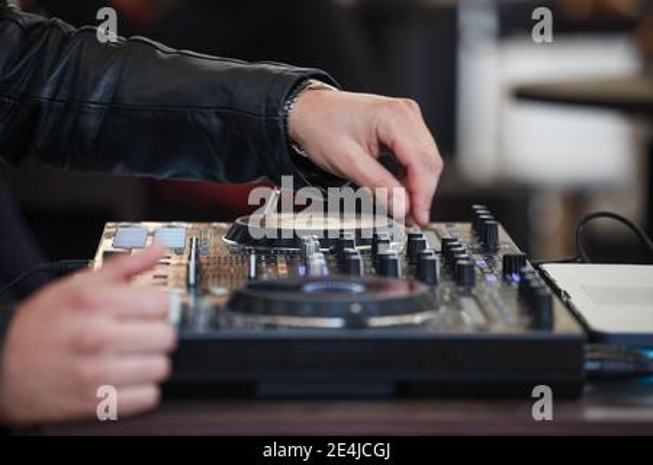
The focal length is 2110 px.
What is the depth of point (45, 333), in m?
1.329
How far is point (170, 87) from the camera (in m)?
1.745
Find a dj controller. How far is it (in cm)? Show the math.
Pixel: (356, 305)
Edge pixels: (95, 262), (582, 332)
Size in pixels = √((582 - 95)² + (332 - 262)²) = 492 px
True size ≈ 32.0 cm
Depth = focal length × true size / size in pixels = 2110 × 32.0 / 492 = 137.2 cm
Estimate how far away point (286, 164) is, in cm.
173.1
